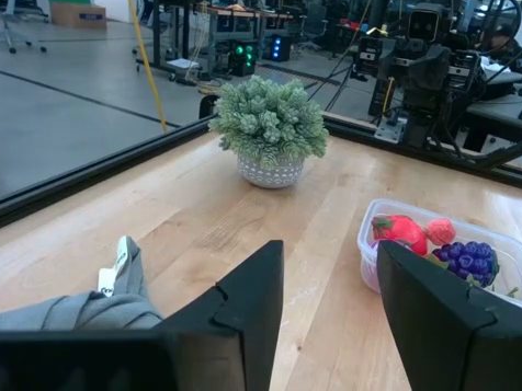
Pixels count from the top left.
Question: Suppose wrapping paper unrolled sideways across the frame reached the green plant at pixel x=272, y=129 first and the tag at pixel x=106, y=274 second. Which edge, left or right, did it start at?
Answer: Right

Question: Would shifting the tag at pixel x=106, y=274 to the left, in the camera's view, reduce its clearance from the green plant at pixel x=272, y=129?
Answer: No

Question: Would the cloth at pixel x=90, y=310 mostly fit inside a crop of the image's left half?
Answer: Yes

